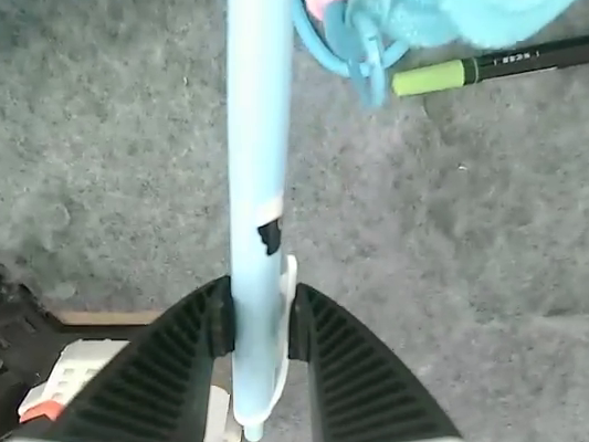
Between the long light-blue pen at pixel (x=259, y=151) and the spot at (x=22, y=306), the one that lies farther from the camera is the spot at (x=22, y=306).
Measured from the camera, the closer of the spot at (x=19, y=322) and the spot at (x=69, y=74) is the spot at (x=69, y=74).
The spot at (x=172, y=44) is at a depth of 190 mm.
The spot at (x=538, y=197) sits 217 mm from the camera.
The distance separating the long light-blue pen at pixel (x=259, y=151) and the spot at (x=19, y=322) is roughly 197 mm.
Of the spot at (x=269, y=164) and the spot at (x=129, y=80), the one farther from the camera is the spot at (x=129, y=80).
